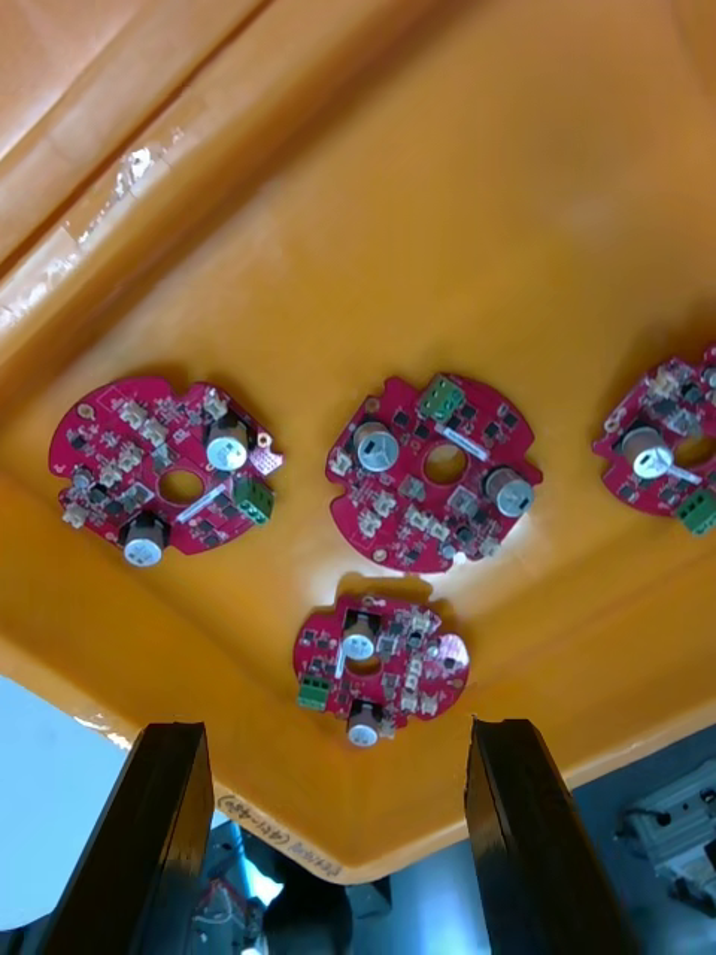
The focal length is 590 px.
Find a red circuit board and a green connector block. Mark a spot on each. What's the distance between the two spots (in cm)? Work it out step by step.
Red circuit board: pixel (93, 439), depth ≈ 23.1 cm
Green connector block: pixel (440, 399), depth ≈ 22.8 cm
Difference across the image ≈ 13.8 cm
Depth difference = 23.1 - 22.8 = 0.3 cm
Straight-line distance = sqrt(difference across the image^2 + depth difference^2) = sqrt(13.8^2 + 0.3^2) = 13.8 cm
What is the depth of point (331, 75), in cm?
15.8
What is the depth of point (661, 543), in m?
0.28
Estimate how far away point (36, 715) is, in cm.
31.9
